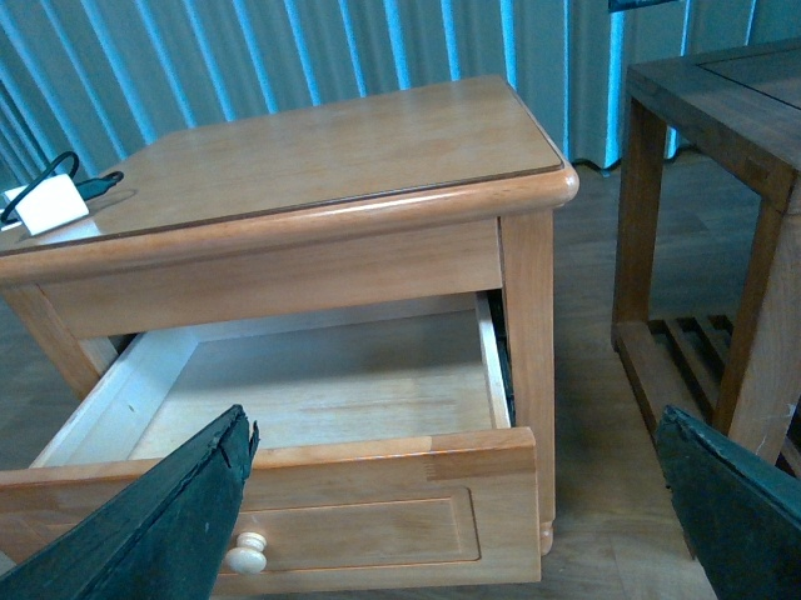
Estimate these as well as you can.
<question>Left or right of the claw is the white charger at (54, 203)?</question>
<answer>left</answer>
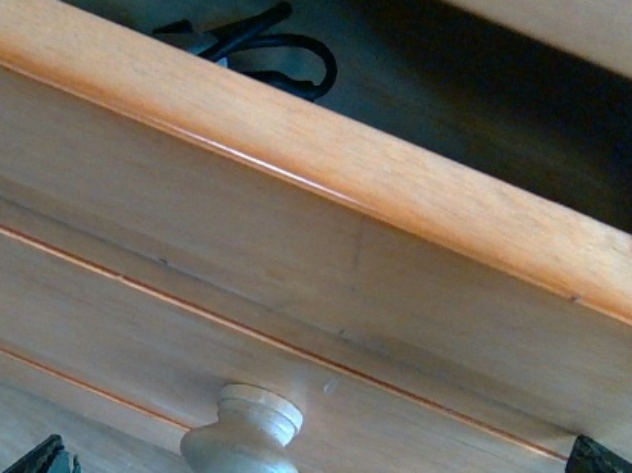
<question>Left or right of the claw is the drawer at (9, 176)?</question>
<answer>left</answer>
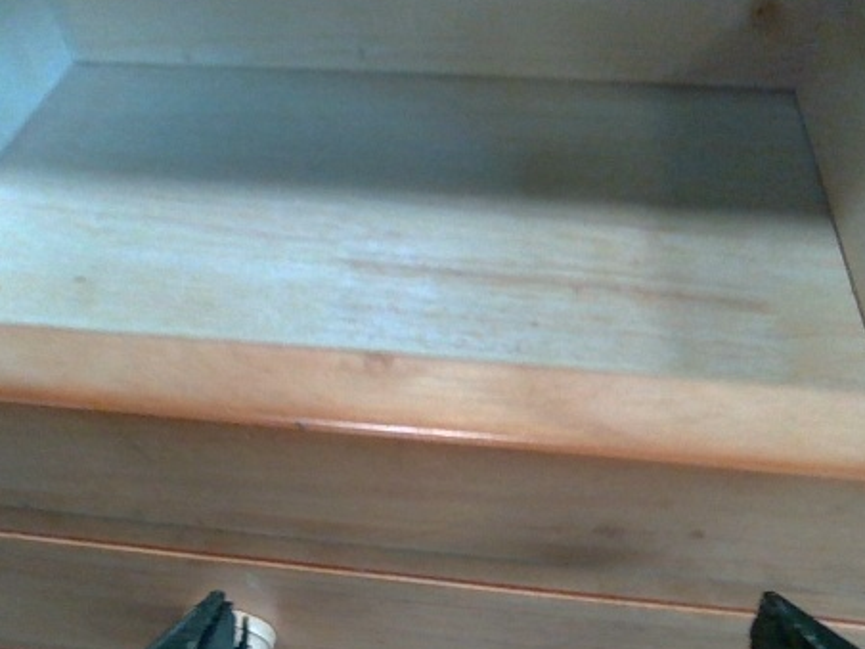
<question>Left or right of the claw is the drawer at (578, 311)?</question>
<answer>right</answer>
